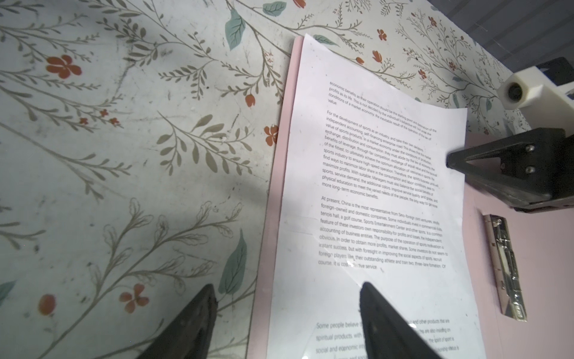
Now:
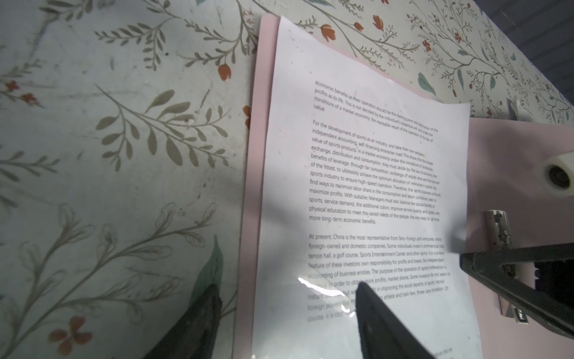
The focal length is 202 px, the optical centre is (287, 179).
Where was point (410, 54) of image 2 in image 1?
[407, 81]
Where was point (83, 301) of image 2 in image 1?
[144, 273]
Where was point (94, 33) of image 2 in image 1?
[158, 74]
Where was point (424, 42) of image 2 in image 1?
[420, 71]
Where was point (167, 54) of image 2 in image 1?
[207, 87]
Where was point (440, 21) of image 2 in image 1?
[434, 52]
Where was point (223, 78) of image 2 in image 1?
[249, 105]
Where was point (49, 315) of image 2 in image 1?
[121, 281]
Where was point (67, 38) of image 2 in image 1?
[140, 78]
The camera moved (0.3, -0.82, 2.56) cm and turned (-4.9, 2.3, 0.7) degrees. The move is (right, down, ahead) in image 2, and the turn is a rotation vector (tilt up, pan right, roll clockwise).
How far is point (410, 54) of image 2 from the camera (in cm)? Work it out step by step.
In image 1: (407, 81)
Lens distortion: small, but non-square pixels can throw off triangulation
Depth ≈ 22.0 cm
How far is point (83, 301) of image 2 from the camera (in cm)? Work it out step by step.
In image 1: (144, 273)
Lens distortion: small, but non-square pixels can throw off triangulation
Depth ≈ 8.2 cm
